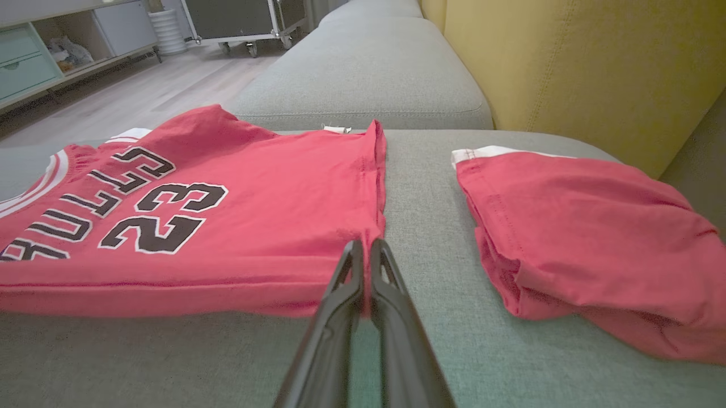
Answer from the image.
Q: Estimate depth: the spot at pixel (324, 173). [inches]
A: 10 in
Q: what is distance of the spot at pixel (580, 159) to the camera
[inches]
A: 9 in
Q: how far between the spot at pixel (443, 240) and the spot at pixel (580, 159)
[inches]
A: 5 in
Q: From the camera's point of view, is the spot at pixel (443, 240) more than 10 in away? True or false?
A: false
